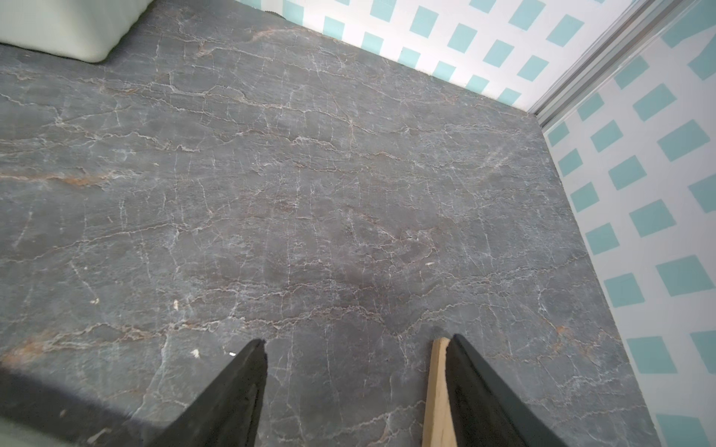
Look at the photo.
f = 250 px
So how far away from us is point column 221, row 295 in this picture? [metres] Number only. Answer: 0.199
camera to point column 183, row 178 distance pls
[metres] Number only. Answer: 0.240
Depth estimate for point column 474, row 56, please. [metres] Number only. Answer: 0.453
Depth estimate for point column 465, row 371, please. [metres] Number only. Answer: 0.077
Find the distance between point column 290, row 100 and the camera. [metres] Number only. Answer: 0.342
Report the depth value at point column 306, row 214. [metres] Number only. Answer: 0.265
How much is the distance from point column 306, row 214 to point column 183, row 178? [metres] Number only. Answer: 0.120
